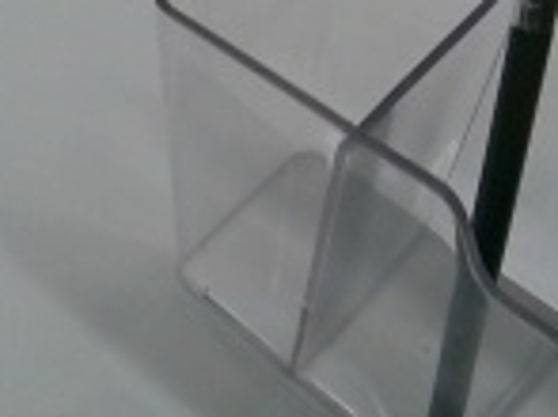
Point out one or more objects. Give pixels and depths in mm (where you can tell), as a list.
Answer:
- clear plastic organizer [229,130]
- thin black pen [525,66]: 152 mm

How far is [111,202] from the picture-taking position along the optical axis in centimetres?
23.2

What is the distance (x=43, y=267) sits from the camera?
0.720 ft

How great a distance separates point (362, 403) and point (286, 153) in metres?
0.078

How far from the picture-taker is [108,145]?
24.2 centimetres

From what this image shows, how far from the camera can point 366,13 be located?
189mm

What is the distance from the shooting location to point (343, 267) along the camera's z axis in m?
0.152

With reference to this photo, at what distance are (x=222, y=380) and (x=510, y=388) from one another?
0.084 m

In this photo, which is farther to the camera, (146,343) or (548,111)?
(146,343)

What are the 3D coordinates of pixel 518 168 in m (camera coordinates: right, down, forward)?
(0.044, -0.008, 0.163)

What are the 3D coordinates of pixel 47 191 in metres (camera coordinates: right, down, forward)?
(-0.067, -0.005, 0.233)

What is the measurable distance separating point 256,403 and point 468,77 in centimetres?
9.5

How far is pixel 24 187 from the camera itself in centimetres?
23.3

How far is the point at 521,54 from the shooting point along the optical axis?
15.2 cm

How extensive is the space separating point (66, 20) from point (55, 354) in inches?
4.68

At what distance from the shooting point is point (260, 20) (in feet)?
0.562

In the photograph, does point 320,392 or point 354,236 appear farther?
point 320,392

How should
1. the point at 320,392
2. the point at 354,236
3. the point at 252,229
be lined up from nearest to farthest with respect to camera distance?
the point at 354,236, the point at 252,229, the point at 320,392
